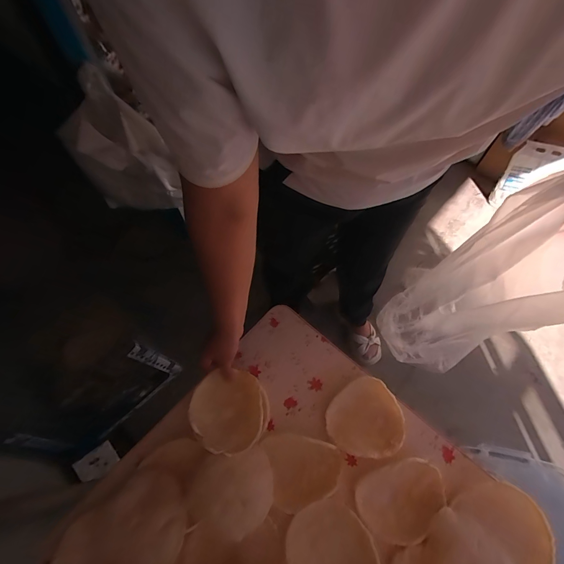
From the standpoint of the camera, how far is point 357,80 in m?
0.200

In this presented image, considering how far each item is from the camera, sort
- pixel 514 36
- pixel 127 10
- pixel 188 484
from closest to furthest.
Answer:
pixel 127 10, pixel 514 36, pixel 188 484

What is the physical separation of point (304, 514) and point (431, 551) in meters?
0.190

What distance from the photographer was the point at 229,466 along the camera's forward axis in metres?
0.495

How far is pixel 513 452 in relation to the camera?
0.781 metres

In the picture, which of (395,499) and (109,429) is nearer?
(395,499)

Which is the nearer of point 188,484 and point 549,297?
point 549,297

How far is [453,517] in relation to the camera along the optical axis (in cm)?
47.5

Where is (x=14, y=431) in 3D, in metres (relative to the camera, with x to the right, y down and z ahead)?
(-0.814, 0.456, 0.955)

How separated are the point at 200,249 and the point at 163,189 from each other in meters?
0.593

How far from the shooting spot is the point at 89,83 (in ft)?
2.067

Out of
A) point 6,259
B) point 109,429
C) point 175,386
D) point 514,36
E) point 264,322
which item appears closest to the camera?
point 514,36

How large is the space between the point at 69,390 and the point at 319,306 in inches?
37.71

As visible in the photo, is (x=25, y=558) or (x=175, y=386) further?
(x=175, y=386)

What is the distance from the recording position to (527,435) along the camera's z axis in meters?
1.004

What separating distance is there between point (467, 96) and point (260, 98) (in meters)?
0.160

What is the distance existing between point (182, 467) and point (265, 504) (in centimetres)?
14.6

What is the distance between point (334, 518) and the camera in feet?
1.595

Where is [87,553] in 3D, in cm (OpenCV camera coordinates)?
(-28.8, 40.1, 46.3)

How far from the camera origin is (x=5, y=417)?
3.048 feet

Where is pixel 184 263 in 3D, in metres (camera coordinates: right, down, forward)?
(-0.408, -0.076, 1.310)

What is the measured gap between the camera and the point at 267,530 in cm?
48.4

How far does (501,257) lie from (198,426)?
0.570 metres
